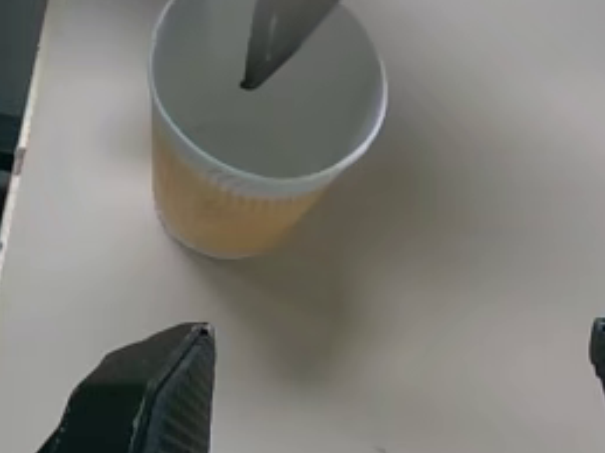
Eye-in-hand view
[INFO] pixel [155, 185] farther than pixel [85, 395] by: 24.3 cm.
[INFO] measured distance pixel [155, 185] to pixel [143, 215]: 2.5 cm.
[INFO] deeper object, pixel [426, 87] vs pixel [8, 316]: Pixel [426, 87].
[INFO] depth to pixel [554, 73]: 42.0 cm.
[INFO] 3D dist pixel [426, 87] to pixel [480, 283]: 9.0 cm.
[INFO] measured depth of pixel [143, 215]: 34.4 cm.
